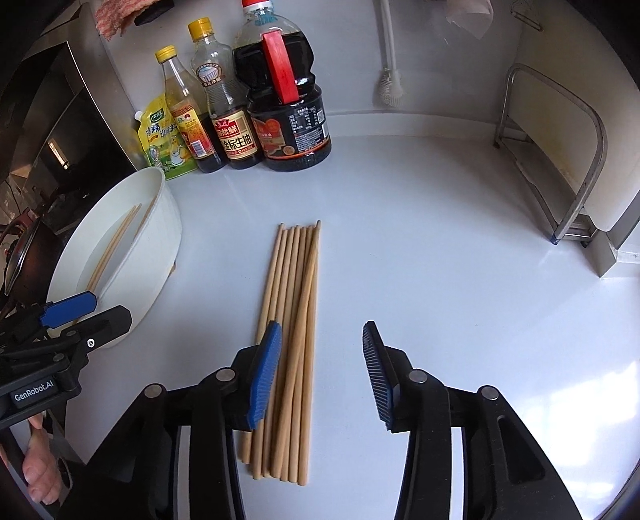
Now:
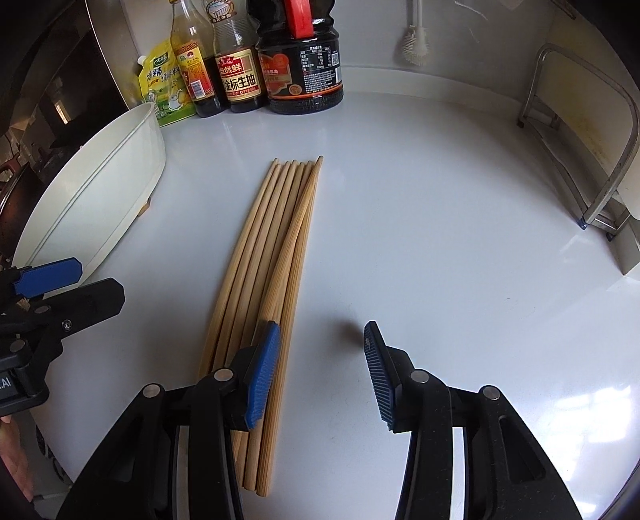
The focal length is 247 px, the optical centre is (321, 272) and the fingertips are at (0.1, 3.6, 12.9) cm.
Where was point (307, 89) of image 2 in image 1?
[299, 149]
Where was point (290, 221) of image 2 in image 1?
[302, 281]
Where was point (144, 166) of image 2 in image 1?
[166, 234]
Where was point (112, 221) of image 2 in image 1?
[148, 284]
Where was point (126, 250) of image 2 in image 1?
[163, 304]
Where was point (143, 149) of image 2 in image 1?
[163, 219]
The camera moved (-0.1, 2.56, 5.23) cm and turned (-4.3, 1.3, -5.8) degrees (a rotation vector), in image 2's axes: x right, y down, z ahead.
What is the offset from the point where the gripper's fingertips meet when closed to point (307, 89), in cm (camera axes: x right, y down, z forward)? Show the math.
In image 1: (299, 149)
Lens distortion: too large to triangulate
Estimated depth ≈ 22.7 cm
Right of the camera ≈ -1.7 cm
Down from the camera ≈ -21.1 cm
From the fingertips = (right, down, depth) − fingertips = (-1.7, -21.1, 22.7) − (0.1, 3.6, 12.9) = (-1.8, -24.7, 9.8) cm
Between the fingers? no
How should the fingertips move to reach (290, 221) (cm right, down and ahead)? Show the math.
In image 1: (302, 281)
Lens distortion: small
Corrected for the turn = (302, 281) rotated by (4.3, -1.3, 5.8) degrees = (296, 260)
Disparity in y = 260 − 221 = 39 px
Pixels from centre = 260 − 272 = -12 px
Depth = (focal length × move down − pixels from centre × move ahead) / disparity = (247 × 2.56 − (-12) × 5.23) / 39 = (632.32 − (-62.76)) / 39 = 695.08 / 39 = 17.8 cm
Right of the camera = (x − centre x) × depth / focal length = (290 − 321) × 17.8 / 247 = -2.2 cm
Down from the camera = (y − centre y) × depth / focal length = (221 − 272) × 17.8 / 247 = -3.7 cm
From the fingertips = (right, down, depth) − fingertips = (-2.2, -3.7, 17.8) − (0.1, 3.6, 12.9) = (-2.3, -7.3, 4.9) cm
Between the fingers? no
